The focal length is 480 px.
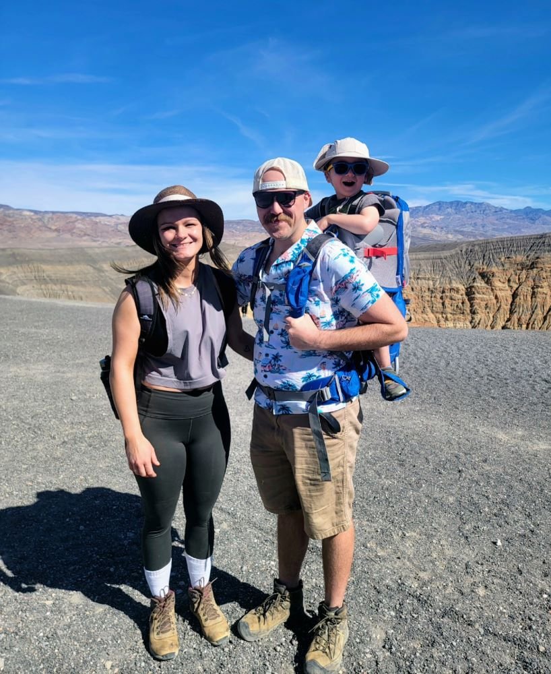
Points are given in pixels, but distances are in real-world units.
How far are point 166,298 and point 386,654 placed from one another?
7.30ft

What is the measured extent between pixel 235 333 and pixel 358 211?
126 cm

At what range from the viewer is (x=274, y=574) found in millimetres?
3289

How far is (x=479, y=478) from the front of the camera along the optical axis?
4.72 metres

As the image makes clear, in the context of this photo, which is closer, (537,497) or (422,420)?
(537,497)

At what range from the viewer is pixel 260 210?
221 cm

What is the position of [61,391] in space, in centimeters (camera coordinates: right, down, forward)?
(-330, 84, 742)

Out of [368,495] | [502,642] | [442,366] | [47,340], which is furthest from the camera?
[47,340]

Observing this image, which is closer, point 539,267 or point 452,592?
point 452,592

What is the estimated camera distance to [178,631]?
2729 millimetres

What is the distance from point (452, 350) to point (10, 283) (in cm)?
4426

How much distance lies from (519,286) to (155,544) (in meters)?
33.9

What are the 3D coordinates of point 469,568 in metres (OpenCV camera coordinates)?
(1.35, 1.61, 3.35)

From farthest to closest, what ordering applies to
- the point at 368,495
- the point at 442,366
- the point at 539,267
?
the point at 539,267, the point at 442,366, the point at 368,495

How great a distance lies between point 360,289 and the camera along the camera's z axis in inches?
82.4

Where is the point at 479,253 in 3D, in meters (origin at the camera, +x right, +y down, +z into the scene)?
(15.72, -6.45, 36.97)

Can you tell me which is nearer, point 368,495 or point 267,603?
point 267,603

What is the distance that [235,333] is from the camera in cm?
262

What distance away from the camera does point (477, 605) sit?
297 cm

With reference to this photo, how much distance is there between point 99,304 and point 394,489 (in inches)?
699

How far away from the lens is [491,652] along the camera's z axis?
2.61 meters

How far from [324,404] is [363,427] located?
407 cm

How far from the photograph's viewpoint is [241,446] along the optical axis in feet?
18.5
